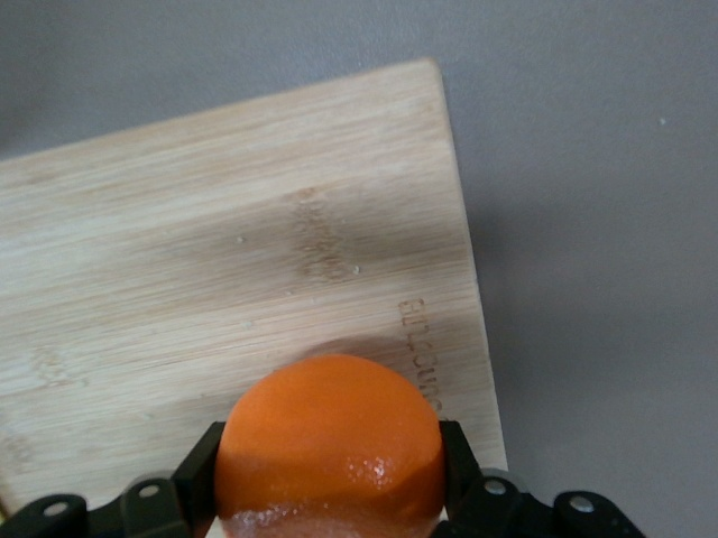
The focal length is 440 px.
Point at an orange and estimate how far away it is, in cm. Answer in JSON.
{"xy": [330, 443], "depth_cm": 11.9}
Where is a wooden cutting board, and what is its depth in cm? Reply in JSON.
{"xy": [195, 252], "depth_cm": 16.7}
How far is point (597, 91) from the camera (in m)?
0.16
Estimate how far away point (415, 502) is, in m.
0.12
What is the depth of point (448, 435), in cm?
14.0
